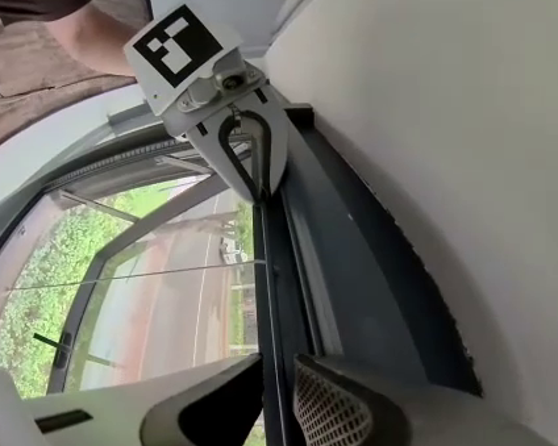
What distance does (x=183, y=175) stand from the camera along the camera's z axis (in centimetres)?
49.0

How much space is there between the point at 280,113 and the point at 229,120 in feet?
0.147

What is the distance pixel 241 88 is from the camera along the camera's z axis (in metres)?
0.150

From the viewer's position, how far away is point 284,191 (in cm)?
17.8

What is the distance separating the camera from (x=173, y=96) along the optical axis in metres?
0.147

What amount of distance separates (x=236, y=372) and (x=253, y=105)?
0.625ft

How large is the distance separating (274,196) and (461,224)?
0.491 feet

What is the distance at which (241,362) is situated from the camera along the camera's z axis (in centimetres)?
8.2

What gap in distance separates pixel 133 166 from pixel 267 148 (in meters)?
0.450

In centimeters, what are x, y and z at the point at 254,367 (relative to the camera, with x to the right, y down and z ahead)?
(-1.2, 7.1, 8.2)

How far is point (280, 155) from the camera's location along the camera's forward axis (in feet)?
0.600

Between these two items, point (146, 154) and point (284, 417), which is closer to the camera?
point (284, 417)

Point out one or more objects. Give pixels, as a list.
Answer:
- bar (271, 297)

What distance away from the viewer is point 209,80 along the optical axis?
5.76 inches

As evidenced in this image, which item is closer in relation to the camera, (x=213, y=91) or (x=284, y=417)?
(x=284, y=417)

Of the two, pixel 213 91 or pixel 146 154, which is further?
pixel 146 154

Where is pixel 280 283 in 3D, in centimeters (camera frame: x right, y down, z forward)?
(0.1, 4.1, 12.9)

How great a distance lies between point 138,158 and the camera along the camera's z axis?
0.425m
